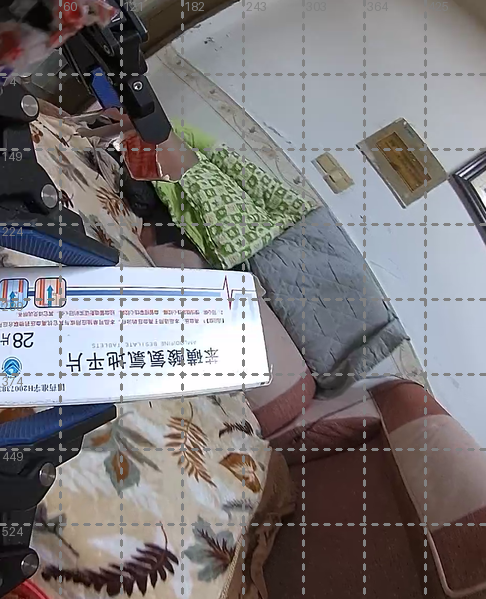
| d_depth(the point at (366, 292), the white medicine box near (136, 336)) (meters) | 0.89 |
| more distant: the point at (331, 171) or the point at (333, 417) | point at (331, 171) |
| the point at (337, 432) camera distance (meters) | 0.91 |
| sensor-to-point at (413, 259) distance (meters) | 1.11 |
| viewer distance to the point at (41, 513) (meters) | 0.23 |
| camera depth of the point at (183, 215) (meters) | 0.96 |
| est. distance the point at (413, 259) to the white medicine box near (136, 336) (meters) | 1.24 |
